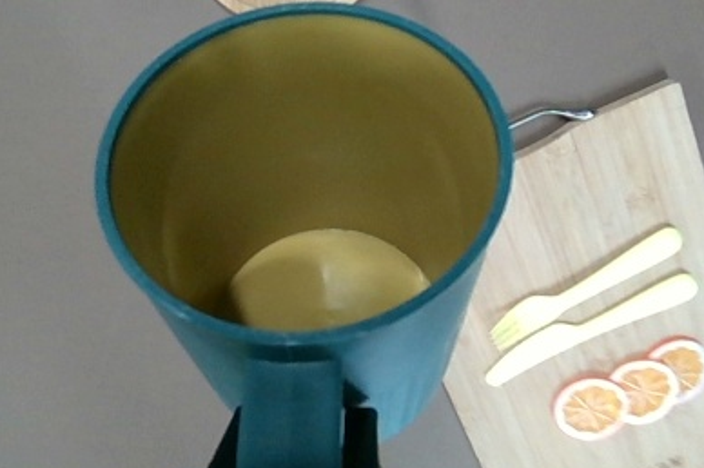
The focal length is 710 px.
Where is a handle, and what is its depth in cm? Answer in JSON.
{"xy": [661, 245], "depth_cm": 52.3}
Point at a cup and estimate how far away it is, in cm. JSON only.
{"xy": [302, 173], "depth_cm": 19.3}
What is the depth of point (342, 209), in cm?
20.8
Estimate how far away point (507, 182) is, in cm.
13.3
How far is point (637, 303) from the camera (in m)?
0.535
